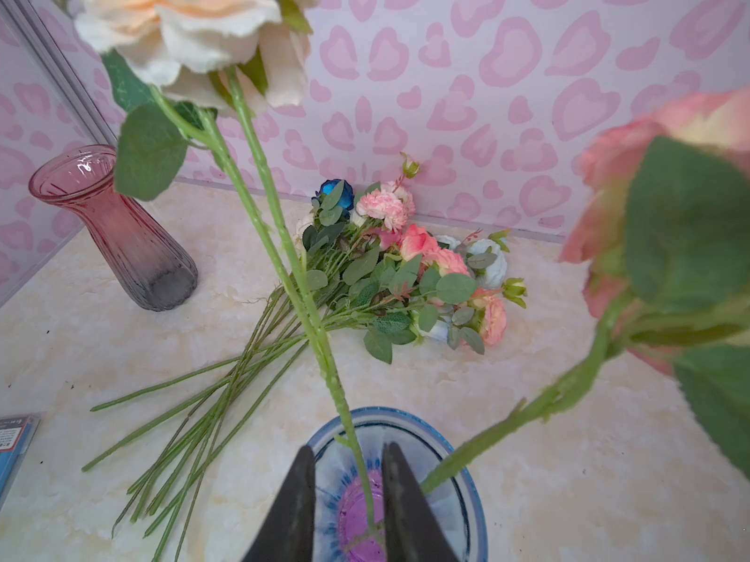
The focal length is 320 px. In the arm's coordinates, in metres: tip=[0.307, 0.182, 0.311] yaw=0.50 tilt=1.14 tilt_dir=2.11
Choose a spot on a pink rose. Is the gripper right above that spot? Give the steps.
Pink rose: at (703, 140)
Where the gripper would land: (366, 523)
Offset right in the image ≈ 0.091 m
Offset up in the image ≈ 0.052 m
Image right, in the arm's axes = (cos(yaw), sin(yaw)) = (cos(0.50), sin(0.50)) = (0.878, 0.479)
Image up, in the arm's axes = (-sin(yaw), cos(yaw)) = (-0.479, 0.878)
Move = offset right · image right + offset up · image up = 0.091 · (0.878, 0.479) + 0.052 · (-0.479, 0.878) = (0.055, 0.089) m
Target = tip + move = (0.307, 0.182) + (0.055, 0.089) = (0.362, 0.271) m
Distance to move = √(0.055² + 0.089²) = 0.105 m
Lined up (within 0.02 m)? 0.105 ≥ 0.02, so no
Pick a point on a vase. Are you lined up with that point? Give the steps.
Vase: at (474, 506)
Where the gripper would land: (366, 523)
Offset right in the image ≈ 0.058 m
Offset up in the image ≈ -0.004 m
Image right, in the arm's axes = (cos(yaw), sin(yaw)) = (cos(0.50), sin(0.50)) = (0.878, 0.479)
Image up, in the arm's axes = (-sin(yaw), cos(yaw)) = (-0.479, 0.878)
Move = offset right · image right + offset up · image up = 0.058 · (0.878, 0.479) + (-0.004) · (-0.479, 0.878) = (0.053, 0.024) m
Target = tip + move = (0.307, 0.182) + (0.053, 0.024) = (0.360, 0.206) m
Distance to move = √(0.053² + 0.024²) = 0.058 m
Lined up (within 0.02 m)? 0.058 ≥ 0.02, so no
